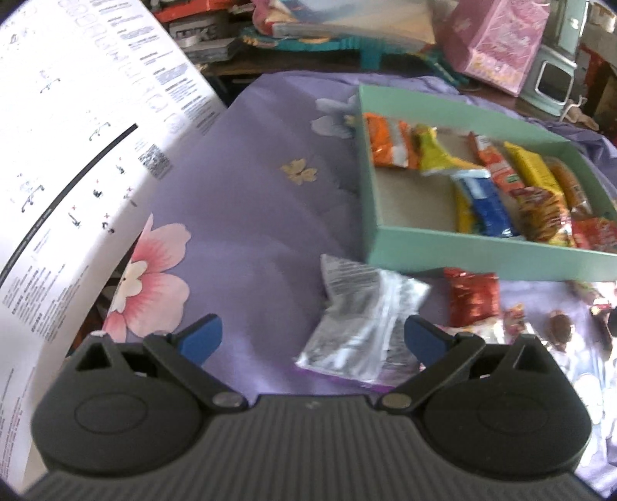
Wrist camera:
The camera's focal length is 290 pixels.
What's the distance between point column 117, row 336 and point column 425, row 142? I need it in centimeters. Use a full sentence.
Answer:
In the real scene, point column 117, row 336 and point column 425, row 142 are separated by 35.5 centimeters, point to point.
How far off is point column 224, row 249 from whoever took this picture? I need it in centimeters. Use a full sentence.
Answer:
Seen from the camera, point column 224, row 249 lies at a depth of 23.7 centimeters.
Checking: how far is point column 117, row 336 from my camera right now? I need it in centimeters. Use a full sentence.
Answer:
Point column 117, row 336 has a depth from the camera of 18.8 centimeters.
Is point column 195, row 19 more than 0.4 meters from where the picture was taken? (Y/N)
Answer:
Y
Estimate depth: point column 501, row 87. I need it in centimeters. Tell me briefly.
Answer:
Point column 501, row 87 sits 47.4 centimeters from the camera.
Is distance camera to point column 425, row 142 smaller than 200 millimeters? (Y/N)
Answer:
N
